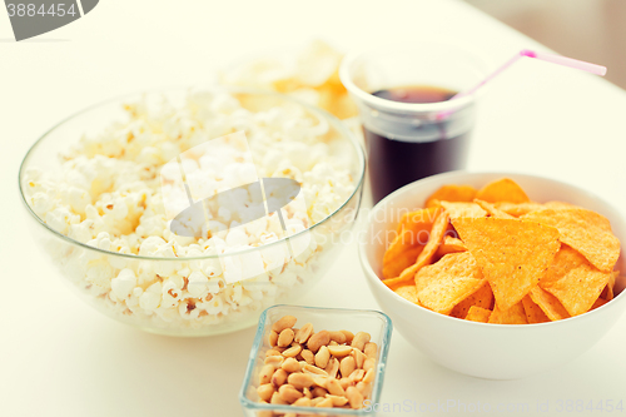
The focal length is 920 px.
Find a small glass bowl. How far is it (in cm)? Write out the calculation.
Location: (318, 323)
Opposite edges: (242, 386), (391, 323)
Apparent size = sqrt((391 - 242)**2 + (386 - 323)**2) = 162 px
Physical size ~ 9.6 cm
Depth = focal length * physical size / apparent size = 920 * 9.6 / 162 = 54.5 cm
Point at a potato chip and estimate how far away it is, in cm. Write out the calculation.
Location: (508, 253)
Opposite edges: (453, 219), (542, 276)
Apparent size = sqrt((542 - 453)**2 + (276 - 219)**2) = 106 px
Physical size ~ 6.3 cm
Depth = focal length * physical size / apparent size = 920 * 6.3 / 106 = 54.7 cm
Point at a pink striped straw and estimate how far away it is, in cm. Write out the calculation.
Location: (531, 55)
Opposite edges: (437, 114), (605, 66)
Apparent size = sqrt((605 - 437)**2 + (114 - 66)**2) = 175 px
Physical size ~ 11.6 cm
Depth = focal length * physical size / apparent size = 920 * 11.6 / 175 = 61.0 cm
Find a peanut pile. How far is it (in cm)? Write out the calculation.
Location: (317, 367)
Opposite edges: (263, 366), (374, 370)
Apparent size = sqrt((374 - 263)**2 + (370 - 366)**2) = 111 px
Physical size ~ 6.3 cm
Depth = focal length * physical size / apparent size = 920 * 6.3 / 111 = 52.2 cm
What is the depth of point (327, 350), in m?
0.53
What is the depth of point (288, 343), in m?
0.53
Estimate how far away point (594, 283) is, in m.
0.55
